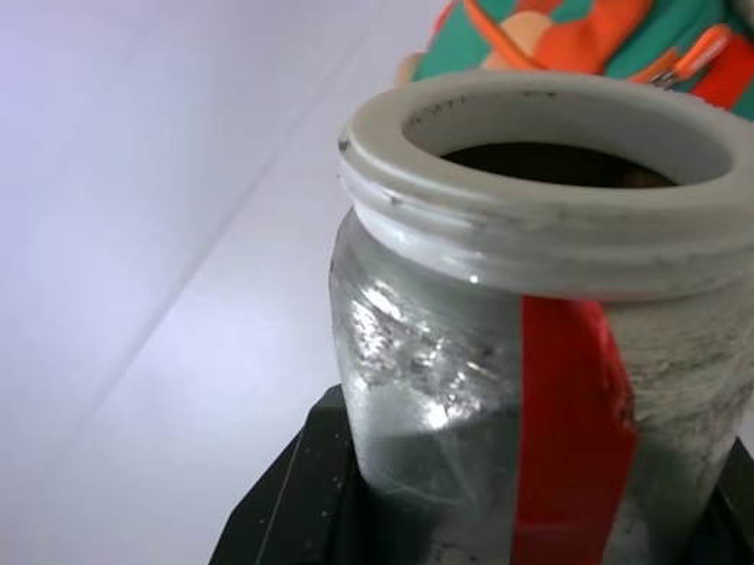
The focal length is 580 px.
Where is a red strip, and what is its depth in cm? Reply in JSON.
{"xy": [577, 432], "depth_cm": 5.6}
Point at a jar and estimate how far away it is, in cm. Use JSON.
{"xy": [445, 246], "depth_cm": 5.4}
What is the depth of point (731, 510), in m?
0.065
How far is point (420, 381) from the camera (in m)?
0.058
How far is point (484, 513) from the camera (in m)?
0.061
